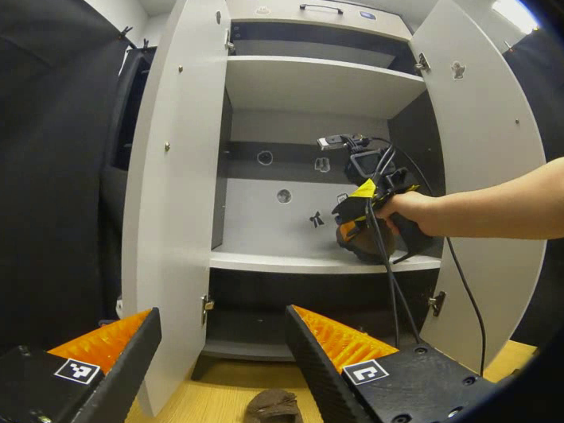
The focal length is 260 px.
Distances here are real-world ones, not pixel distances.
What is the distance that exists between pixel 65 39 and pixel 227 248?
1.024m

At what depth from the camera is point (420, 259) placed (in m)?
0.488

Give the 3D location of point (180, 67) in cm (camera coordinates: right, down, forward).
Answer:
(-9.4, -16.6, 20.2)

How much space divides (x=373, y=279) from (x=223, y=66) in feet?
2.471

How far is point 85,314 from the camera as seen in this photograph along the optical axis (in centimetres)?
66.0

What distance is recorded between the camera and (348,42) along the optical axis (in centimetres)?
54.4

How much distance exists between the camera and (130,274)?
149mm

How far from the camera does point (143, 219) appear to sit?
0.159 meters

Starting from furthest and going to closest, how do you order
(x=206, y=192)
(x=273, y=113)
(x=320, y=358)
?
(x=273, y=113), (x=206, y=192), (x=320, y=358)

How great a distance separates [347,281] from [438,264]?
0.323 metres

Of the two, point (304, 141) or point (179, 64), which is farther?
point (304, 141)

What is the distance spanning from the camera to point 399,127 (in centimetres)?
68.3

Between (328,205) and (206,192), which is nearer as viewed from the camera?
(206,192)

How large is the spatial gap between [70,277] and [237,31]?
101.9 centimetres

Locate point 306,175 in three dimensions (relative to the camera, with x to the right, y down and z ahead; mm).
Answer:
(75, -120, 748)

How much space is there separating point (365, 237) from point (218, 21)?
0.529 m

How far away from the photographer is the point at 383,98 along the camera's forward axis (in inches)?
23.72

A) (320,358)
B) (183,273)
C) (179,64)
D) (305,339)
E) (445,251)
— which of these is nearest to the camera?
(320,358)

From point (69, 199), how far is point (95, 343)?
0.829 meters

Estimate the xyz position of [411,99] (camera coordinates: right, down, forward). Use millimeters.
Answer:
(374, -332, 573)

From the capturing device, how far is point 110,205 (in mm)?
815

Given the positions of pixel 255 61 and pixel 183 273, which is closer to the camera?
pixel 183 273

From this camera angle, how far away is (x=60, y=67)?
46.1 centimetres
